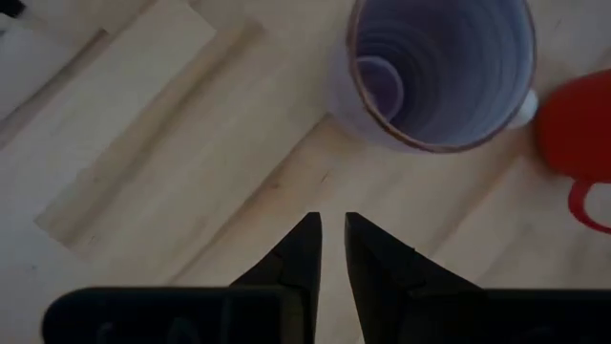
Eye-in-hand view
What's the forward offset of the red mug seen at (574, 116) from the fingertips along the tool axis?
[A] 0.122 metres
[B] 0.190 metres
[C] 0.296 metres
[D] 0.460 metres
[A]
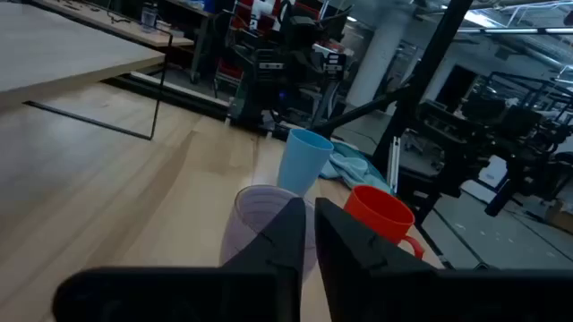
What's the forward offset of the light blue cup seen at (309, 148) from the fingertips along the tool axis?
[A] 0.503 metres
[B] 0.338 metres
[B]
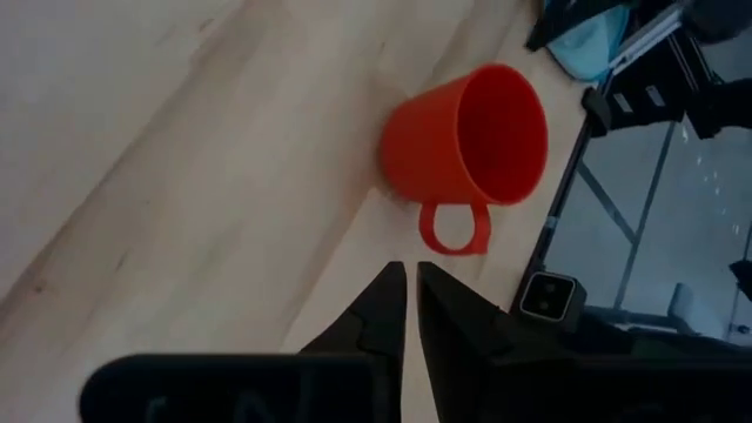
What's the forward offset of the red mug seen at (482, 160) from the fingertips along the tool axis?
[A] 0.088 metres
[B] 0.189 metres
[B]
